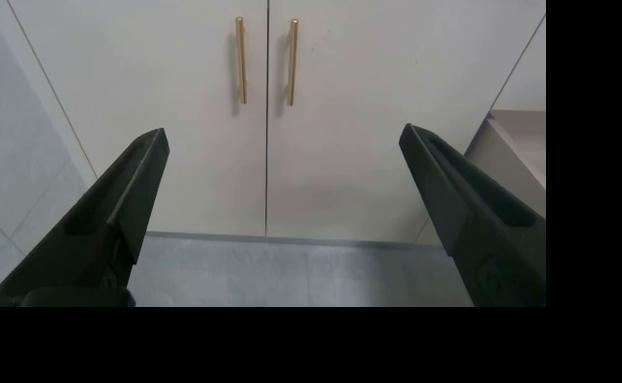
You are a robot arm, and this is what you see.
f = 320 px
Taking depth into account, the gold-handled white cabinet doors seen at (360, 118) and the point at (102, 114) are 0.47 m apart.
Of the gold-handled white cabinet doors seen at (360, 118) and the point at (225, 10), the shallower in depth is the point at (225, 10).
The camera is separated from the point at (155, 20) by 0.45 m.
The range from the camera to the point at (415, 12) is 0.43 m.
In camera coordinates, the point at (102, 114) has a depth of 0.56 m.
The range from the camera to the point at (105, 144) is 0.61 m.
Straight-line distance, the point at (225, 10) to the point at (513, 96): 0.48 m.
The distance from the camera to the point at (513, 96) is 0.52 m.
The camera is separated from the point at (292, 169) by 0.65 m.
